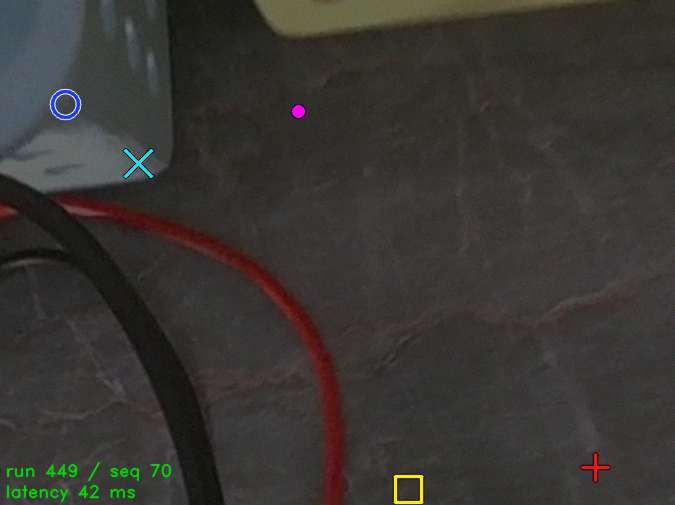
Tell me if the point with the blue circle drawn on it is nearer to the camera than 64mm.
no
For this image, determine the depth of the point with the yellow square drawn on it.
181mm
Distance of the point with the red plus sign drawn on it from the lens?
179mm
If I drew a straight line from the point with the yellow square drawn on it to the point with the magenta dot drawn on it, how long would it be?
76mm
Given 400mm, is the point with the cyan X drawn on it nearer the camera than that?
yes
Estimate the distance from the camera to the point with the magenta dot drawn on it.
191mm
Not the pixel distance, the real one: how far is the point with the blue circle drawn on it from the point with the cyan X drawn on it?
63mm
